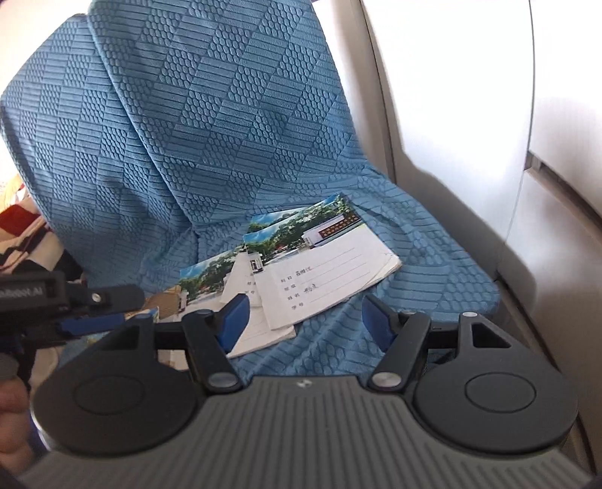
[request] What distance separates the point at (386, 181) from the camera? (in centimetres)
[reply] 46.0 cm
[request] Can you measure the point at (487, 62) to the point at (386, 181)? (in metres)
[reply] 0.267 m
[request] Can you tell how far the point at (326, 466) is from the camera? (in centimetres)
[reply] 3.5 cm
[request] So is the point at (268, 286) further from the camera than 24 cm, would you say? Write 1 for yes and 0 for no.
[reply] 1
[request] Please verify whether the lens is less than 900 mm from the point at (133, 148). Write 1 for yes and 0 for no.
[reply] 1
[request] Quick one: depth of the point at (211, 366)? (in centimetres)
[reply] 6.3 cm
